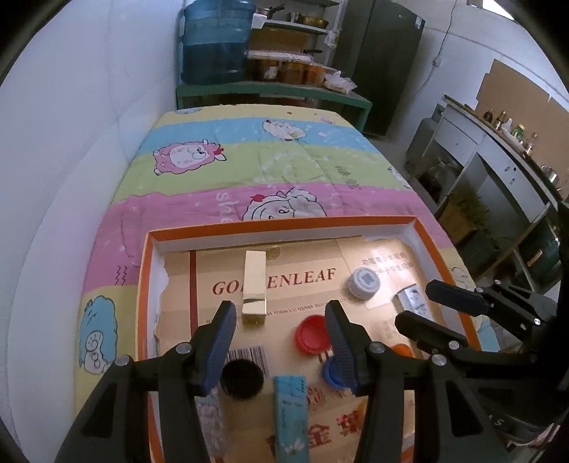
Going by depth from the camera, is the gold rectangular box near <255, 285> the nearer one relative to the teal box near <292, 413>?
No.
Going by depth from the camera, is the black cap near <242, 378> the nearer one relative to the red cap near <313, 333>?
Yes.
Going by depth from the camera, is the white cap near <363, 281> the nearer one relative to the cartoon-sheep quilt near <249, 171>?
Yes.
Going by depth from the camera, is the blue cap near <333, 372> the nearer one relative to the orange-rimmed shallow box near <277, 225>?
Yes.
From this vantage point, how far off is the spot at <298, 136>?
About 0.383m.
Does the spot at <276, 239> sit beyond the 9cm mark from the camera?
Yes.
